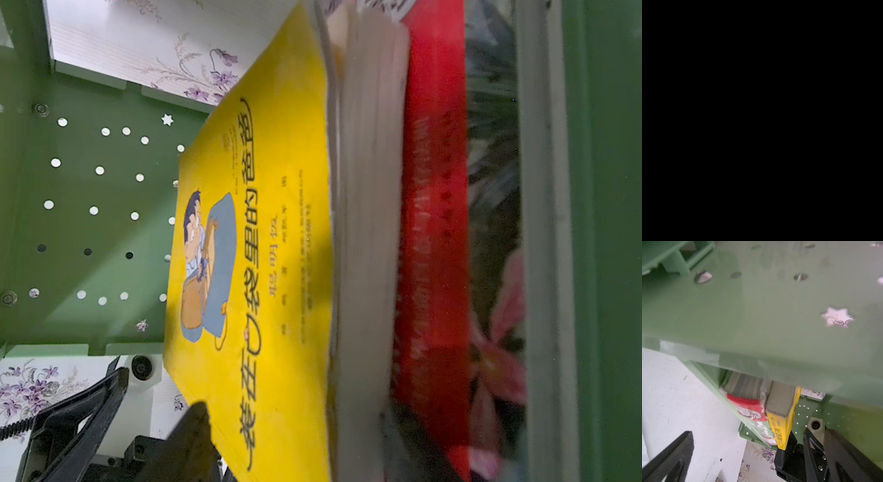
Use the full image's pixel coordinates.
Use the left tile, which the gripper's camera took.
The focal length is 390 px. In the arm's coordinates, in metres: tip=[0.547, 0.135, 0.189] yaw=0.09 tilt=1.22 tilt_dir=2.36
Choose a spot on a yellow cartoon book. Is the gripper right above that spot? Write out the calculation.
Yellow cartoon book: pixel (259, 232)
Spot straight below the gripper: (305, 422)
Gap right in the picture ~ -0.025 m
Gap up in the picture ~ 0.052 m
Picture right, in the arm's axes = (cos(yaw), sin(yaw)) = (cos(0.09), sin(0.09)) = (0.996, 0.090)
Picture up, in the arm's axes = (-sin(yaw), cos(yaw)) = (-0.090, 0.996)
Move = gap right * picture right + gap up * picture up = -0.025 * (0.996, 0.090) + 0.052 * (-0.090, 0.996) = (-0.030, 0.050) m
Target = tip + move = (0.547, 0.135) + (-0.030, 0.050) = (0.517, 0.185) m
Distance to move = sqrt((-0.030)**2 + 0.050**2) = 0.058 m
Lined up (within 0.02 m)? 0.058 >= 0.02, so no
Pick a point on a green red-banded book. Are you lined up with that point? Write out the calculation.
Green red-banded book: pixel (437, 196)
Spot straight below the gripper: (305, 422)
Gap right in the picture ~ 0.032 m
Gap up in the picture ~ 0.049 m
Picture right, in the arm's axes = (cos(yaw), sin(yaw)) = (cos(0.09), sin(0.09)) = (0.996, 0.090)
Picture up, in the arm's axes = (-sin(yaw), cos(yaw)) = (-0.090, 0.996)
Move = gap right * picture right + gap up * picture up = 0.032 * (0.996, 0.090) + 0.049 * (-0.090, 0.996) = (0.027, 0.052) m
Target = tip + move = (0.547, 0.135) + (0.027, 0.052) = (0.574, 0.187) m
Distance to move = sqrt(0.027**2 + 0.052**2) = 0.059 m
Lined up (within 0.02 m)? 0.059 >= 0.02, so no
